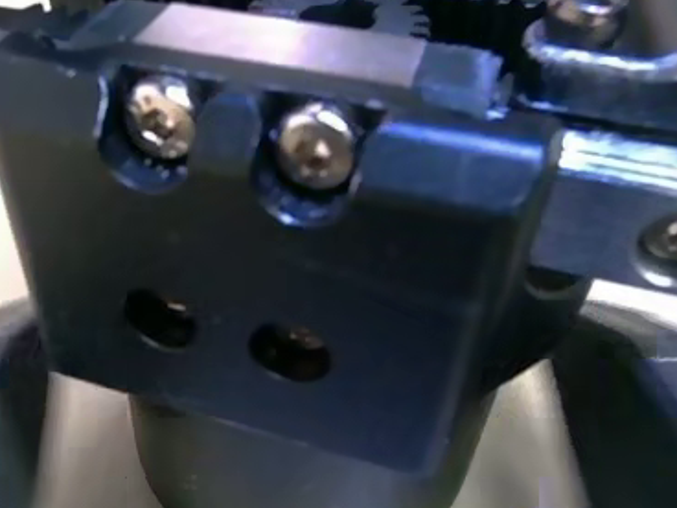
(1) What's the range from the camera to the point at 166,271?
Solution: It's 5 cm away.
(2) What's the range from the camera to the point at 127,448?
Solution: It's 10 cm away.
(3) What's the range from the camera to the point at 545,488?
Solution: It's 10 cm away.
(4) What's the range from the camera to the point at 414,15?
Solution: It's 7 cm away.
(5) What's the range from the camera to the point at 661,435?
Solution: It's 7 cm away.
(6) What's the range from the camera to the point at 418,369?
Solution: It's 5 cm away.
